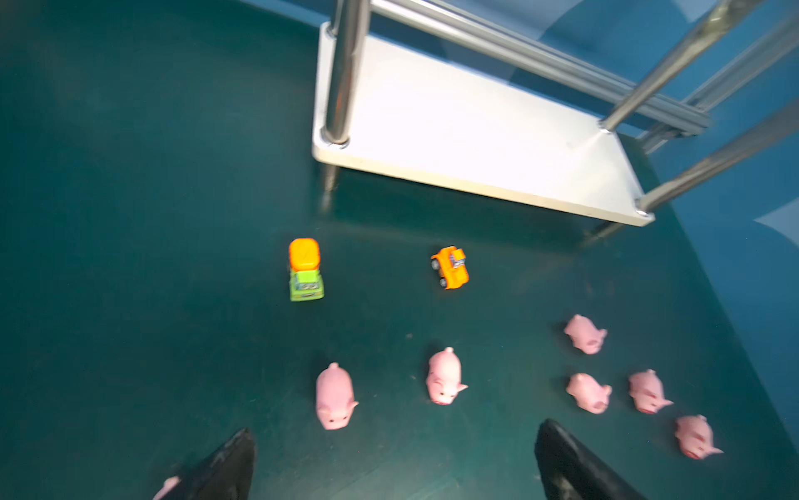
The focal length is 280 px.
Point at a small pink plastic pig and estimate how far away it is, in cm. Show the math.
Position in the image: (337, 403)
Edge pixels: (316, 401), (353, 390)
Size in the image = sqrt((353 - 316)^2 + (401 - 390)^2) = 39 px
Physical size ≈ 3.0 cm
Distance = focal length * physical size / size in the image = 280 * 3.0 / 39 = 21.5 cm
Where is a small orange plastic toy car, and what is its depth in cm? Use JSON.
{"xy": [447, 261], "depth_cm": 32.1}
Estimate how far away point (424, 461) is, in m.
0.258
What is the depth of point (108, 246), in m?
0.238
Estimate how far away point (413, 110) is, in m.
0.331
